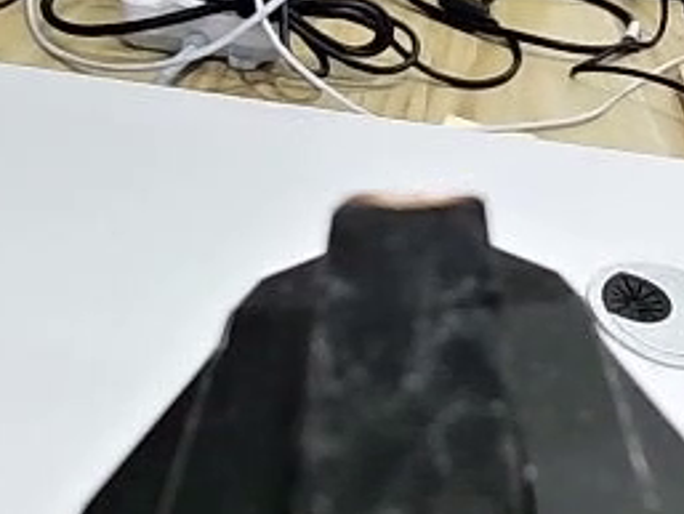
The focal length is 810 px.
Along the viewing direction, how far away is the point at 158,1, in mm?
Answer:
~444 mm
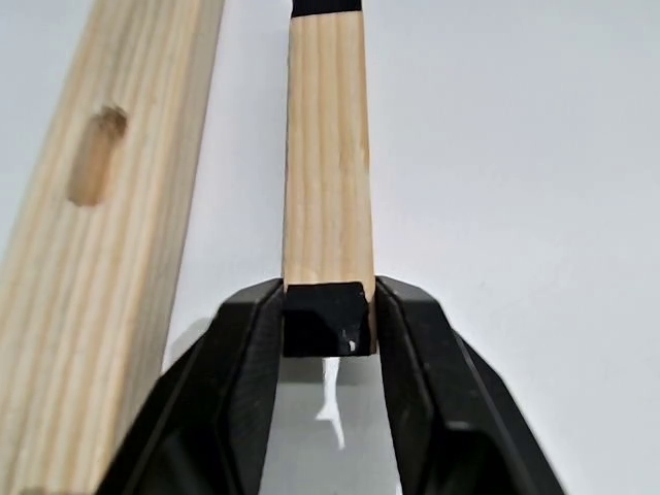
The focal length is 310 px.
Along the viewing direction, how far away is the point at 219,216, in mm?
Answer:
~108 mm
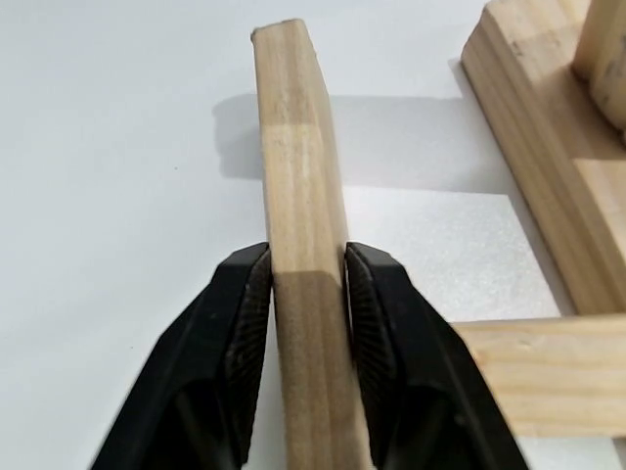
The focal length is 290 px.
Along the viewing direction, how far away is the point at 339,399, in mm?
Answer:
~76 mm
